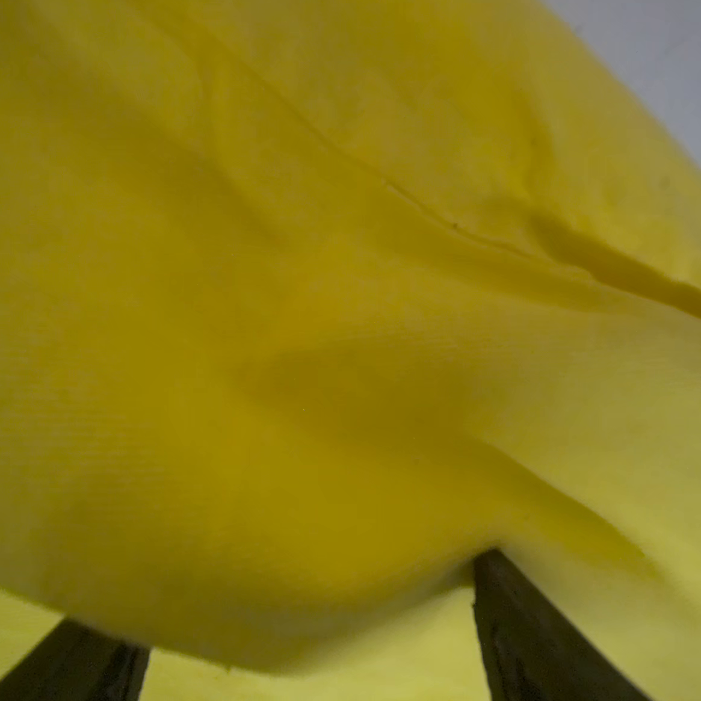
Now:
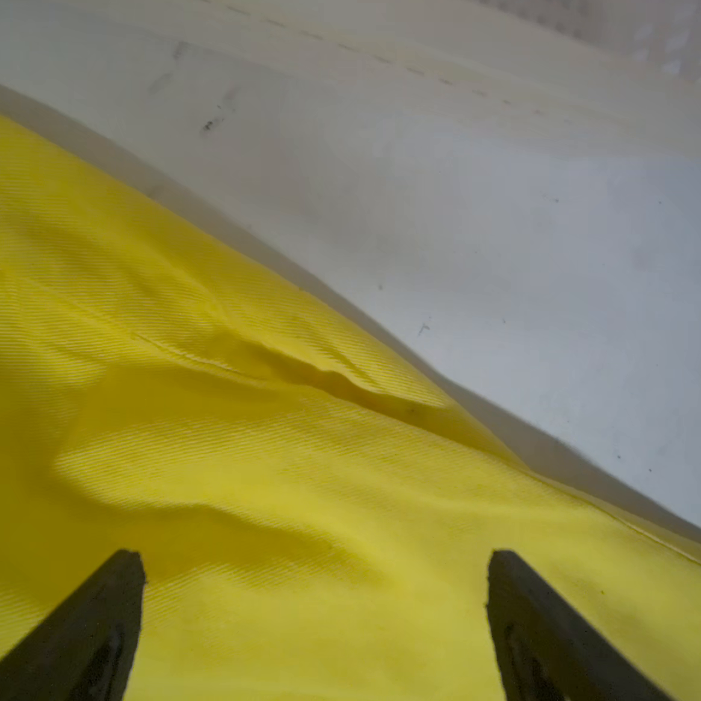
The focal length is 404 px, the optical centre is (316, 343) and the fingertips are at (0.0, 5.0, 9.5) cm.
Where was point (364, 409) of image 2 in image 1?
out of view
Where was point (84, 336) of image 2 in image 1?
[307, 174]
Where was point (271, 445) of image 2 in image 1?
[638, 382]
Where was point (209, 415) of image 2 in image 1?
[521, 323]
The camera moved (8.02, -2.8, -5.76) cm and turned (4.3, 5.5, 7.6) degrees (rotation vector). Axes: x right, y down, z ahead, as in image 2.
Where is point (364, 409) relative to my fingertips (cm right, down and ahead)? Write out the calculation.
Same point in image 1: out of view, so can't triangulate
Depth by eye ≈ 16.5 cm
Right of the camera ≈ 2.0 cm
Down from the camera ≈ 2.5 cm
From the fingertips = (right, down, depth) − fingertips = (2.0, 2.5, 16.5) − (0.0, 5.0, 9.5) = (2.0, -2.5, 7.0) cm
Between the fingers? no
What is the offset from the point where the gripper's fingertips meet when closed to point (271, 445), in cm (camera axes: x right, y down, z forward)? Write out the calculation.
Same point in image 1: (638, 382)
Lens distortion: small
Without the rotation = (638, 382) rotated by (-4.3, -5.5, -7.6) degrees = (585, 371)
Parallax in x = 585 − 271 = 314 px
Pixels from centre = 585 − 316 = 269 px
Depth = (focal length × move right − pixels from centre × move ahead) / parallax = (404 × 8.02 − 269 × (-5.76)) / 314 = (3240.08 − (-1549.44)) / 314 = 4789.52 / 314 = 15.3 cm
Right of the camera ≈ -1.7 cm
Down from the camera ≈ 3.6 cm
From the fingertips = (right, down, depth) − fingertips = (-1.7, 3.6, 15.3) − (0.0, 5.0, 9.5) = (-1.7, -1.4, 5.8) cm
Between the fingers? no
